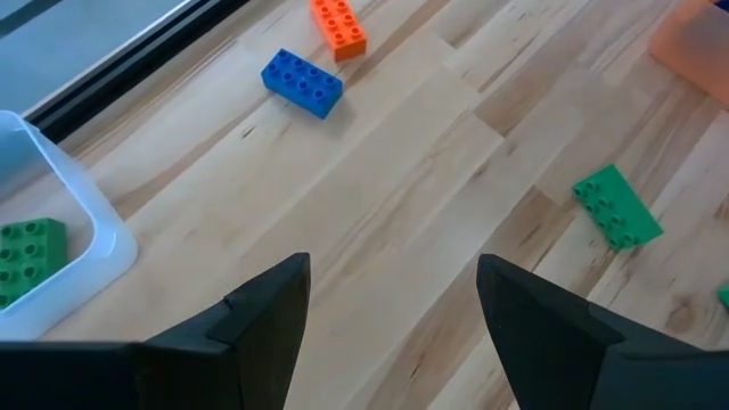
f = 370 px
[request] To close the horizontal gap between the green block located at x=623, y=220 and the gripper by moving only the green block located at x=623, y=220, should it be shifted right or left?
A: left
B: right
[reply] A: left
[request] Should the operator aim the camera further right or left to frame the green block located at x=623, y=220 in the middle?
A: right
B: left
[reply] A: right
